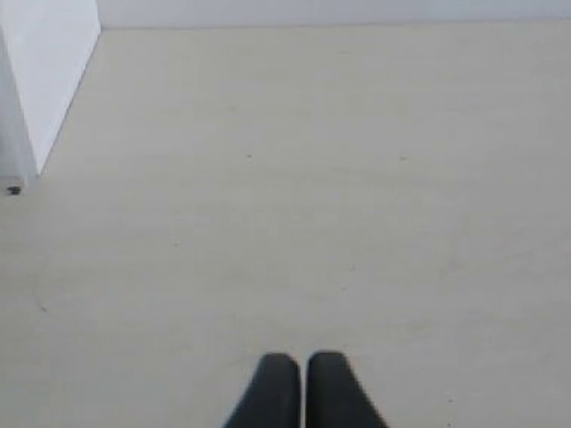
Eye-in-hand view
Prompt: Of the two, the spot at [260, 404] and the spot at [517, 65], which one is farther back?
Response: the spot at [517, 65]

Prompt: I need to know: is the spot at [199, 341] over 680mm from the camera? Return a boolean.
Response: false

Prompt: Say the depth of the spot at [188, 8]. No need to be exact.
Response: 650mm

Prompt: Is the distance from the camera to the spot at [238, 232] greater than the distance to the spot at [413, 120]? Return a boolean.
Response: false

